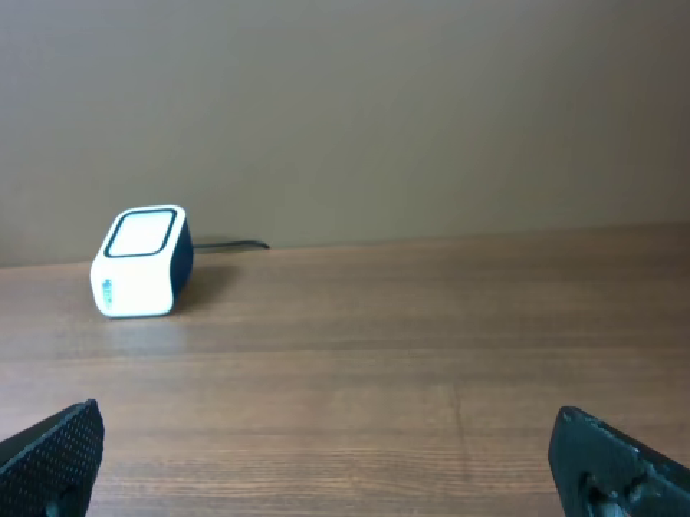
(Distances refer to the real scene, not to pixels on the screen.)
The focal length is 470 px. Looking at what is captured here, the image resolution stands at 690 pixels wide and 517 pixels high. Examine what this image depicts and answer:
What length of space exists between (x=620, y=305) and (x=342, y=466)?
31.9 cm

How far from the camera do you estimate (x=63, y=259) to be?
2.163ft

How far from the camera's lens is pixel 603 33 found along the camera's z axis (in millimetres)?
511

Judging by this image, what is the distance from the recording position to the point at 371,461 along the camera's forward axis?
0.31 m

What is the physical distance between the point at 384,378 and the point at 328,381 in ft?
0.15

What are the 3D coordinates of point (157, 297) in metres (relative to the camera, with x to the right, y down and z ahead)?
(-0.202, 0.042, 0.493)

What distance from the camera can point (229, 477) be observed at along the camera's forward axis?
1.007ft

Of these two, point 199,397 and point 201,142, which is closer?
point 199,397

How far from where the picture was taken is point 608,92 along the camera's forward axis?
1.770 ft

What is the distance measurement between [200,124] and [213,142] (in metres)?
0.03

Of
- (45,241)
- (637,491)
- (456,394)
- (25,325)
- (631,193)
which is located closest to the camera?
(637,491)

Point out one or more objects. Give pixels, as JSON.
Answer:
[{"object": "thin cable", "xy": [230, 244]}]

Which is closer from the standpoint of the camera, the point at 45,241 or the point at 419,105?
the point at 419,105

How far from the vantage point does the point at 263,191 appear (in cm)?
60.6

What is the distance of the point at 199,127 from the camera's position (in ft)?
1.87

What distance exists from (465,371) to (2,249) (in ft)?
2.18

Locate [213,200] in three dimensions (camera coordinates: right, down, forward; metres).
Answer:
(-0.175, -0.077, 0.614)

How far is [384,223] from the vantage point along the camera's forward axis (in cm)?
62.2
